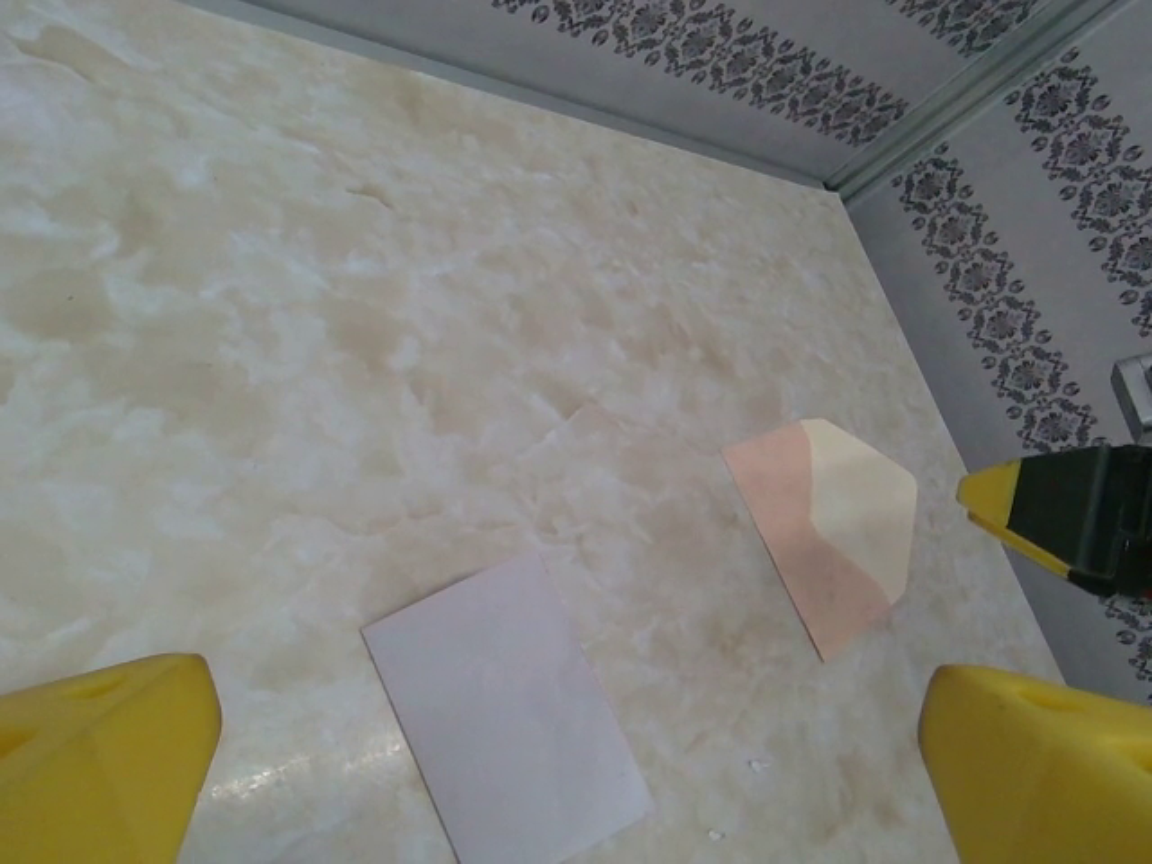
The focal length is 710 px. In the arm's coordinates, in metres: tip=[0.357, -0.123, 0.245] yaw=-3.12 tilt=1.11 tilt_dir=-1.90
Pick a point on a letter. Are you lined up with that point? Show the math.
Letter: pixel (504, 713)
Going straight down, the gripper lands at: (207, 798)
Error right in the picture ≈ 0.121 m
Error up in the picture ≈ 0.042 m
Picture right, in the arm's axes = (cos(yaw), sin(yaw)) = (cos(-3.12), sin(-3.12)) = (-1.000, -0.022)
Picture up, in the arm's axes = (-sin(yaw), cos(yaw)) = (0.022, -1.000)
Move = error right * picture right + error up * picture up = 0.121 * (-1.000, -0.022) + 0.042 * (0.022, -1.000) = (-0.120, -0.045) m
Target = tip + move = (0.357, -0.123) + (-0.120, -0.045) = (0.237, -0.168) m
Distance to move = sqrt((-0.120)^2 + (-0.045)^2) = 0.128 m
Lined up (within 0.02 m)? 0.128 >= 0.02, so no
